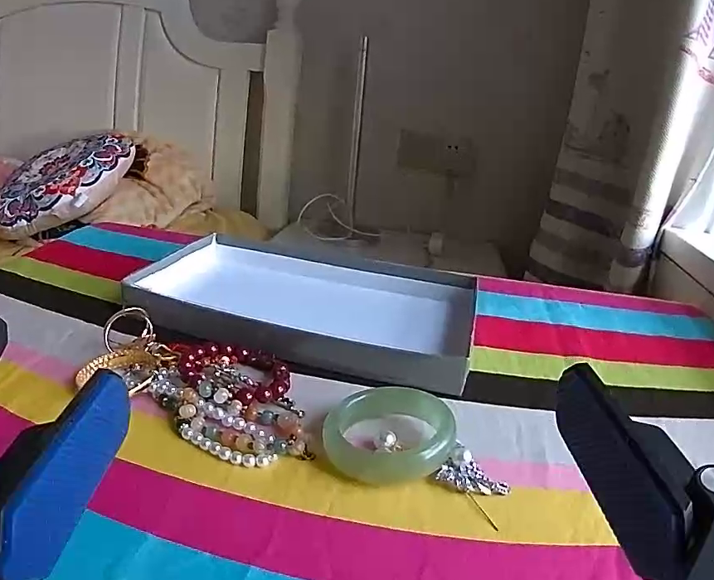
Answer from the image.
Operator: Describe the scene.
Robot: Beaded bracelets, a green bangle and other jewellery lie on a brightly striped cloth in front of an open, empty box. Behind them are a white headboard, a patterned cushion and a curtain by a window. Two gripper fingers show at the left and right edges.
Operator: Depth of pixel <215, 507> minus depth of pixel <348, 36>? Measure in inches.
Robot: -34.2 in
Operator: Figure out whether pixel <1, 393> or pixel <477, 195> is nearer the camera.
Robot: pixel <1, 393>
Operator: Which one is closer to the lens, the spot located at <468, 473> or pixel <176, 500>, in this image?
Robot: pixel <176, 500>
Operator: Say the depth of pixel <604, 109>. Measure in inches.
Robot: 31.8 in
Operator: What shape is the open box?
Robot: Rectangular
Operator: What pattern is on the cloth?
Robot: The cloth has bold stripes in many bright colours.
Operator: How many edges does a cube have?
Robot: Twelve edges
